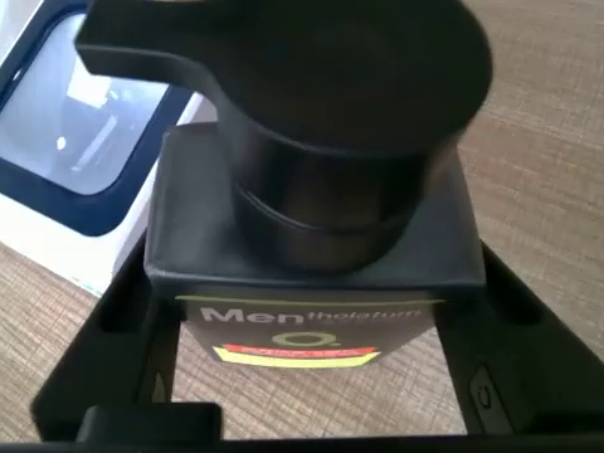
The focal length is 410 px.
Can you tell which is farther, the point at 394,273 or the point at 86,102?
the point at 86,102

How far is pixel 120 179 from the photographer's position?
0.124 metres

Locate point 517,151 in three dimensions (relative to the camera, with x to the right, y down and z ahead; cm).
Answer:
(9.9, -3.5, 19.8)

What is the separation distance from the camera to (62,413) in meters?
0.061

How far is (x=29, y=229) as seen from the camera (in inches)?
4.81

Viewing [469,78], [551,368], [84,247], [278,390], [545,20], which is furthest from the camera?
[545,20]

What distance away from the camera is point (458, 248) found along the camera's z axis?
8.3cm

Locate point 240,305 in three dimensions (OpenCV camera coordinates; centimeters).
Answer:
(-1.3, 1.6, 8.4)

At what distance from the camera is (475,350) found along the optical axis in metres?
0.088

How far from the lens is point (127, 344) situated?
2.86 inches

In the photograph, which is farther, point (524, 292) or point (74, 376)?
point (524, 292)

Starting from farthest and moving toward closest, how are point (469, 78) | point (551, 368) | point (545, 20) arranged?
point (545, 20), point (551, 368), point (469, 78)

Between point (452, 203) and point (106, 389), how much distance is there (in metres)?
0.072

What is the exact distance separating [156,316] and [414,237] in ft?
0.173

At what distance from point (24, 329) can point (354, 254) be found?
177 millimetres

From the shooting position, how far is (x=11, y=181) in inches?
5.05

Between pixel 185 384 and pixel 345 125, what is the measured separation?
0.149m

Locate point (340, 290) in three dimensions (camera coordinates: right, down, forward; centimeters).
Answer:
(0.7, 1.2, 7.7)

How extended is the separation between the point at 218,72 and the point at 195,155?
1.40 inches

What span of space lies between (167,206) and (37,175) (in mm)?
79

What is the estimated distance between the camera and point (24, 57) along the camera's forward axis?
0.147 metres

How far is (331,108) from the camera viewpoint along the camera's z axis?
0.158ft

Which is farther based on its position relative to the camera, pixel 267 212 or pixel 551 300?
pixel 551 300
